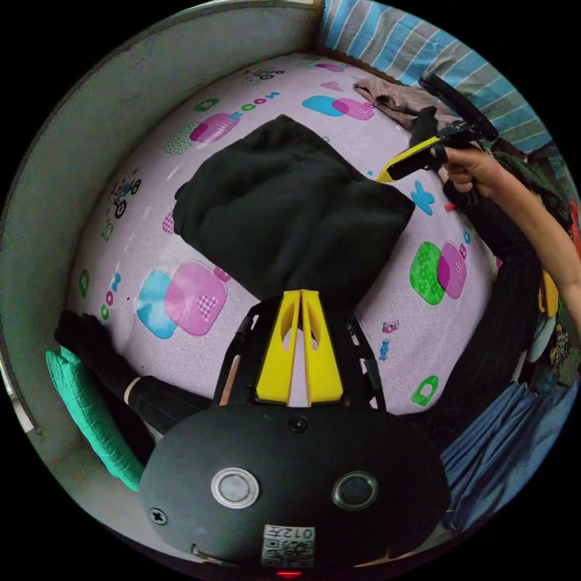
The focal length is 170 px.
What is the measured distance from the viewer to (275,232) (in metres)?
0.210

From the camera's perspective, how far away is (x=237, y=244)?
0.698ft

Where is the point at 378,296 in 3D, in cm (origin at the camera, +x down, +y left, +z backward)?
(0.2, -17.3, -31.7)

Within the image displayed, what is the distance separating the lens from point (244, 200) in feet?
0.699

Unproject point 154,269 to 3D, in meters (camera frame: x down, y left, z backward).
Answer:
(-0.057, 0.305, -0.300)

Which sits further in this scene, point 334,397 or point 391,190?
point 391,190

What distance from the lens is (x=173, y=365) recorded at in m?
0.306

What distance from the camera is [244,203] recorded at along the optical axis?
0.695 feet

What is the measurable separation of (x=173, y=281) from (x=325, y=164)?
36.4cm

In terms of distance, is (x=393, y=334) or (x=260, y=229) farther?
(x=393, y=334)

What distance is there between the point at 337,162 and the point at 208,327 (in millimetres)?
384

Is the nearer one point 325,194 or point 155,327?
point 325,194

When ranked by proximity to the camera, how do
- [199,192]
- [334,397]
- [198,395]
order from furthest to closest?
[198,395] → [199,192] → [334,397]

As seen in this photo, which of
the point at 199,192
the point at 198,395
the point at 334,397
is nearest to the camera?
the point at 334,397

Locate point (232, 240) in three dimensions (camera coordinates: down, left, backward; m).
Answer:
(-0.073, 0.081, -0.212)

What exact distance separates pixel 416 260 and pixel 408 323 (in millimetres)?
142

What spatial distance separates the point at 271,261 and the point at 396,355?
0.329 meters

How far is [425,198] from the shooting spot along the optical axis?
318 mm

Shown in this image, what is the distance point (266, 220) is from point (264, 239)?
0.083ft

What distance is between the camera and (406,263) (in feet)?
1.043

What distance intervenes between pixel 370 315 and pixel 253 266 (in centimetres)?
24.2

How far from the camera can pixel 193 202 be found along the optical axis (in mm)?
206

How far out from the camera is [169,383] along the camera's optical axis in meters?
0.304
